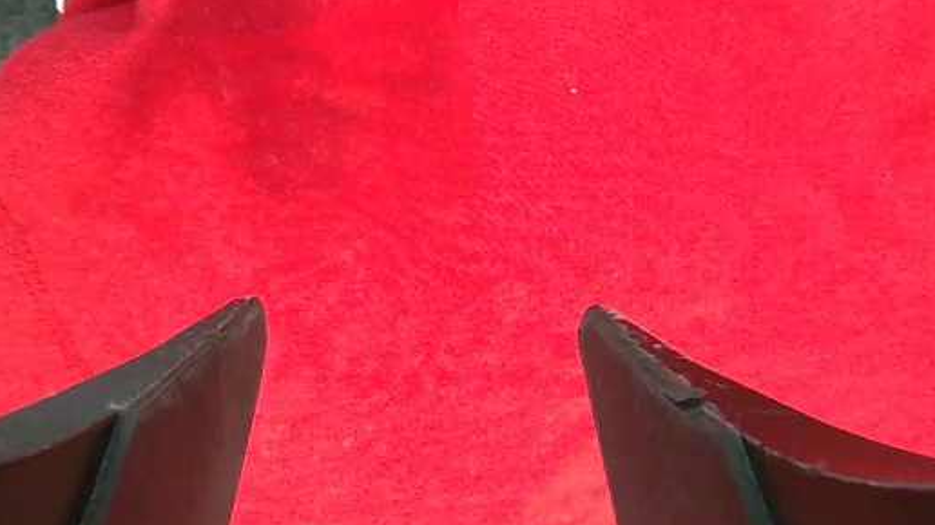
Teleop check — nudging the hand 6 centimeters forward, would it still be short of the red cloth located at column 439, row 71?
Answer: yes
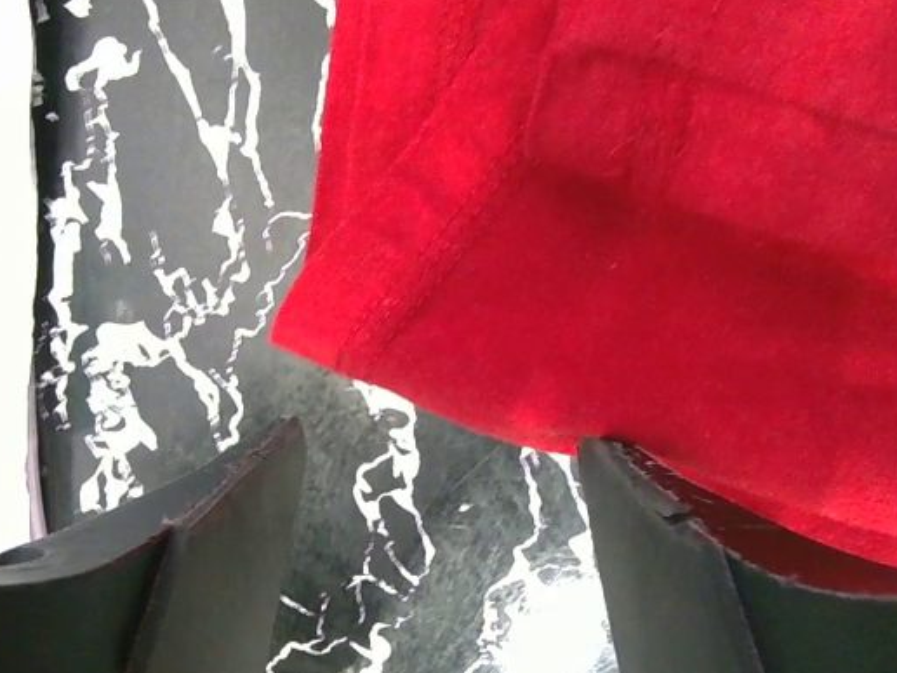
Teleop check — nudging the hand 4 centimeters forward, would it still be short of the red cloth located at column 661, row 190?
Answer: no
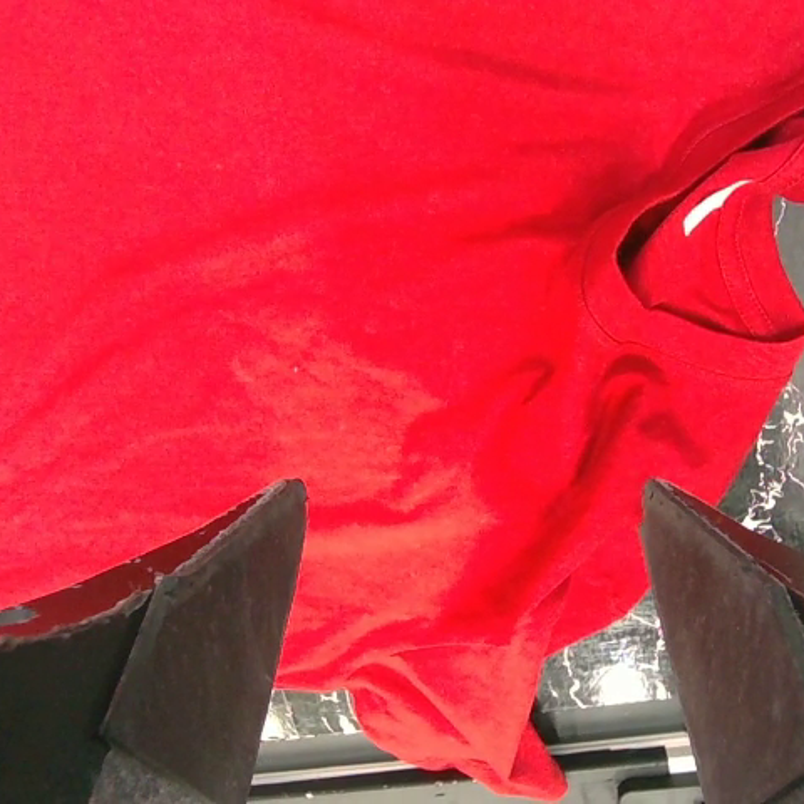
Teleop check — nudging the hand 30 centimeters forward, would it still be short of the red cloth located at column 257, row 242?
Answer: no
